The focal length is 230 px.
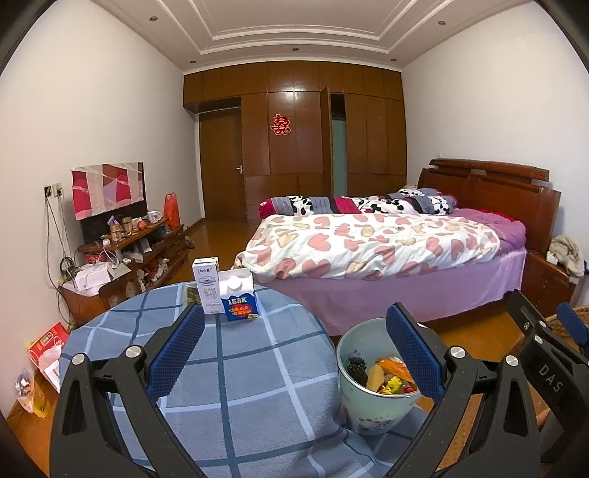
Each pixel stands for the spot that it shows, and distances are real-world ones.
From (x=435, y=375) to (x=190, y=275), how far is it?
222.1 cm

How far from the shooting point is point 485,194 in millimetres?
1555

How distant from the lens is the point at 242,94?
2949mm

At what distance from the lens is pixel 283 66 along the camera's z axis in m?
2.828

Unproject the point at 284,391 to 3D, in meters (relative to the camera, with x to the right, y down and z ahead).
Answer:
(-0.016, 0.226, 0.290)

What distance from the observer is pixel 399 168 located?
3461 mm

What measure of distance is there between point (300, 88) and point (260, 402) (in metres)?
3.770

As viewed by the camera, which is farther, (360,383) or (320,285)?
(320,285)

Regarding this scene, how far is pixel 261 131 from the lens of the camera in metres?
3.158

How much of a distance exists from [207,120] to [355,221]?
3594 mm

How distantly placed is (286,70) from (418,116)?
7.224 feet

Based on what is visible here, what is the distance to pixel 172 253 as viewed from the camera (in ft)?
6.633

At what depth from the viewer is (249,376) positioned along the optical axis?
32.4 centimetres

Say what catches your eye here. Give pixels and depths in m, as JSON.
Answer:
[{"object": "dark wrapper", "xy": [190, 294], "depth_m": 0.541}, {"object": "pale green bin", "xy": [372, 405], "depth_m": 0.296}, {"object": "bed", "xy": [368, 239], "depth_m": 1.050}, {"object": "blue checked cloth", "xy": [239, 371], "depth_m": 0.334}, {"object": "white milk carton", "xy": [207, 285], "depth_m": 0.474}, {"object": "cluttered low cabinet", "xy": [129, 257], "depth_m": 1.325}]

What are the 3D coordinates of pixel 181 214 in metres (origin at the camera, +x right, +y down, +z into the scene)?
(-1.754, -0.428, 3.204)

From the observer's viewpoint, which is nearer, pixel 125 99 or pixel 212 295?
pixel 212 295

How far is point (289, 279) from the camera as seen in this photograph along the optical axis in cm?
94.2

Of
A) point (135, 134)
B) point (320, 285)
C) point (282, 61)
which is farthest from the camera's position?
point (282, 61)
